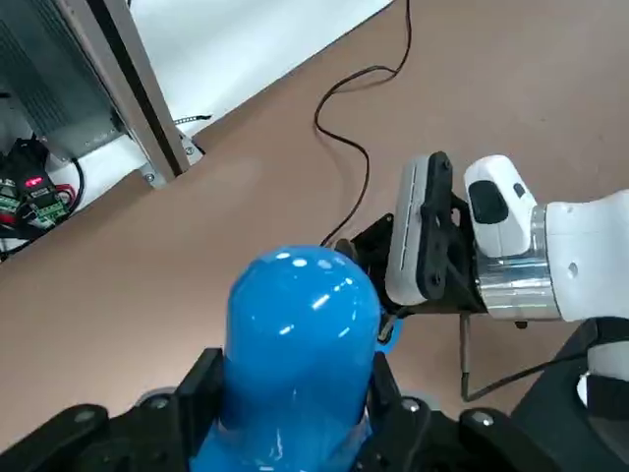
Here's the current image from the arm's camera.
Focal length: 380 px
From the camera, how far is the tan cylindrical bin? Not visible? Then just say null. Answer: null
What is the depth value of the spot at pixel <183, 398>? Answer: Depth: 0.111 metres.
Looking at this photo, is the spot at pixel <221, 299> farther from the camera than the bright blue lampshade? Not visible? Then just say null. Answer: yes
